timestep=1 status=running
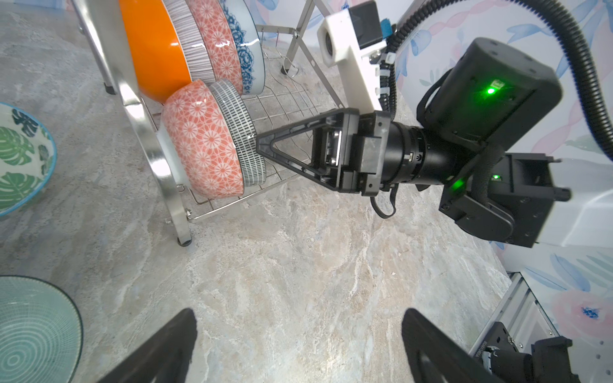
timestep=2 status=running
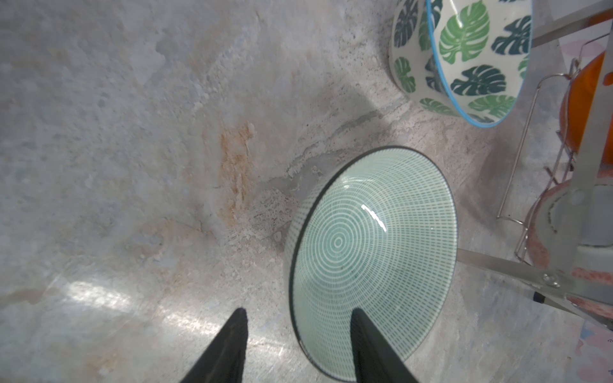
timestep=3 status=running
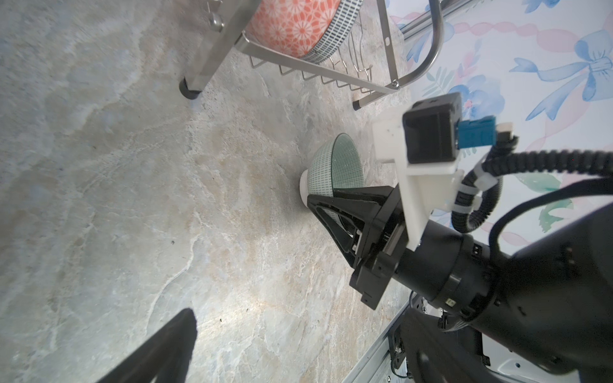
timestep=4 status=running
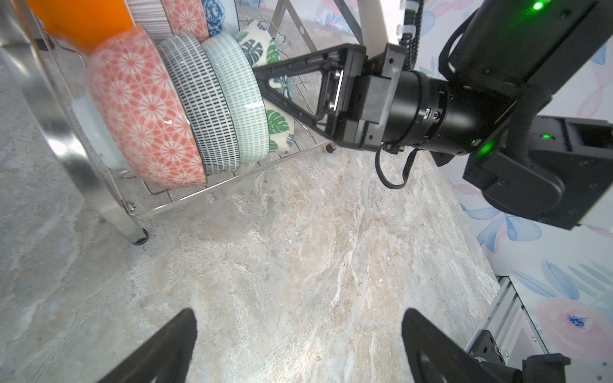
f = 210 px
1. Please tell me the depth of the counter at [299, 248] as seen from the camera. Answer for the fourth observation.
Approximately 0.307 m.
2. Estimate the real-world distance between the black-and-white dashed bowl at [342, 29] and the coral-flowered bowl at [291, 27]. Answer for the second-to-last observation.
Estimated: 0.043 m.
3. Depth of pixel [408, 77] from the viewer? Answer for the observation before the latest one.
It's roughly 0.339 m from the lens.
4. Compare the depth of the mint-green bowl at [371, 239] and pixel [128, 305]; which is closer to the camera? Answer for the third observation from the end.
Pixel [128, 305] is closer to the camera.
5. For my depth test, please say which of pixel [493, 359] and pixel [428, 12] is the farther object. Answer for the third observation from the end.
Pixel [493, 359], it's more distant.
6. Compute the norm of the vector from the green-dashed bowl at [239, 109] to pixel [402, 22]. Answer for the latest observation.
Around 0.136 m, point to point.
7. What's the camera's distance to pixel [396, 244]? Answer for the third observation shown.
0.152 m.
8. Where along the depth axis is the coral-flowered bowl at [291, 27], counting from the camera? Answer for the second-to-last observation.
About 0.149 m.
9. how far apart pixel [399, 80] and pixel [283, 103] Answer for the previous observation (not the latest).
Best guess: 0.203 m.
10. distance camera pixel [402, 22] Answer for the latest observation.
Roughly 0.159 m from the viewpoint.
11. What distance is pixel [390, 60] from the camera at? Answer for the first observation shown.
Somewhere near 0.191 m.
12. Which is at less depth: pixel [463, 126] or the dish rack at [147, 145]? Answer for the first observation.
The dish rack at [147, 145] is closer to the camera.
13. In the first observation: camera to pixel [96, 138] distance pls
That's 0.272 m.
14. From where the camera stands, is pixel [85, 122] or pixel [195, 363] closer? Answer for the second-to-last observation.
It's pixel [85, 122].
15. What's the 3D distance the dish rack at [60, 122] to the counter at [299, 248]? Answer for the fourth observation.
0.254 m or so.
